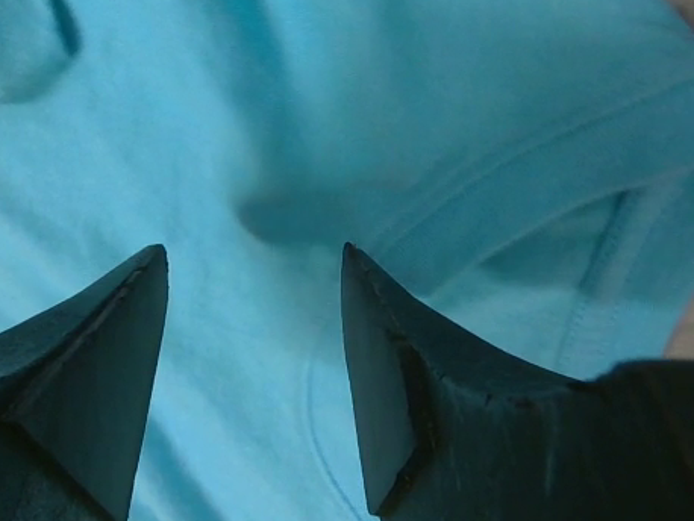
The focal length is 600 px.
[request] Sideways move to line up with the cloth near (373, 38), please. In inches, please. Roughly is fine.
[reply] Right: 1 inch
[request] If the end effector travels 0.62 inches straight along where it's pointed, does it stop short of the cloth near (373, 38)? Yes or no?
[reply] Yes
